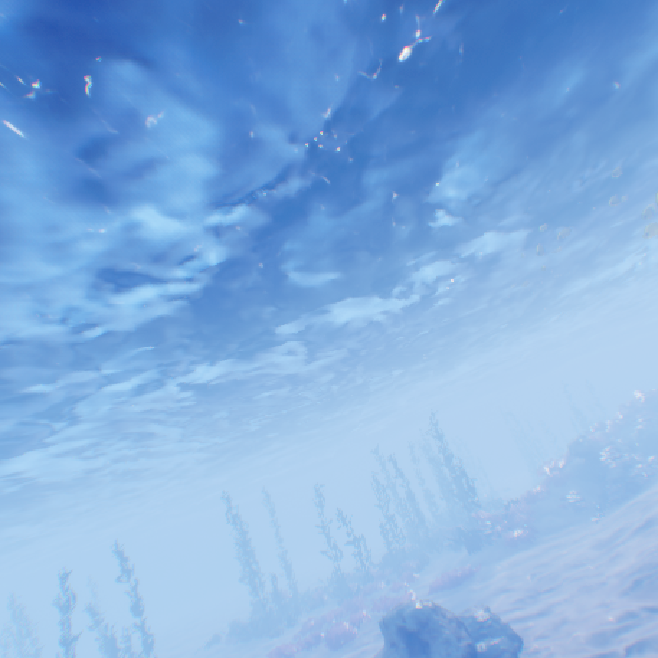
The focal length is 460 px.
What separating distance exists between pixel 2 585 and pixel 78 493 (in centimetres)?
6205

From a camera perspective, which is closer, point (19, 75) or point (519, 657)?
point (19, 75)

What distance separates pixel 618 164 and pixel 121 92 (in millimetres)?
16269

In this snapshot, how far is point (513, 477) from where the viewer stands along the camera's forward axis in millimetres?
57550

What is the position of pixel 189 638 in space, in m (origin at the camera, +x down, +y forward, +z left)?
(24.43, 36.14, 10.87)

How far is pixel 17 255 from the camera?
417 inches

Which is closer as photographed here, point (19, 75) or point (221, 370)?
point (19, 75)

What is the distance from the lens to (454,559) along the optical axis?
986 inches

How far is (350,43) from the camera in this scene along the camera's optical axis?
8476 mm

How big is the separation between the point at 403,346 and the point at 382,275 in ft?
38.2

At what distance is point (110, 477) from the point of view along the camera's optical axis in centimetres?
3330

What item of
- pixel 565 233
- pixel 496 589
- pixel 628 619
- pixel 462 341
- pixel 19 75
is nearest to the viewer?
pixel 19 75

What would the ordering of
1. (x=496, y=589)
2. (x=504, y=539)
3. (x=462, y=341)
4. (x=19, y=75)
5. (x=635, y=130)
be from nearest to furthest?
(x=19, y=75) → (x=635, y=130) → (x=496, y=589) → (x=504, y=539) → (x=462, y=341)

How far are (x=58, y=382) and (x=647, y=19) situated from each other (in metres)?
20.0

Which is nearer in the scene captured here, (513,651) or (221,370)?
(513,651)

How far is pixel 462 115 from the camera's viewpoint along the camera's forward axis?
1116 cm

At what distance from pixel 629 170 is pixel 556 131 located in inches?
248

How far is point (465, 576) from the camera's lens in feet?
67.7

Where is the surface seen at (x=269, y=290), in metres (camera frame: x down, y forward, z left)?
(-1.28, 15.94, 1.94)

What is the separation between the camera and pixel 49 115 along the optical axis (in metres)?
7.97

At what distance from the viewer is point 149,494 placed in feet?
152

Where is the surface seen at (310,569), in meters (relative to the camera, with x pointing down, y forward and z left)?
(25.71, 48.29, 1.86)

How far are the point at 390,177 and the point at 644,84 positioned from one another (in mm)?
7527
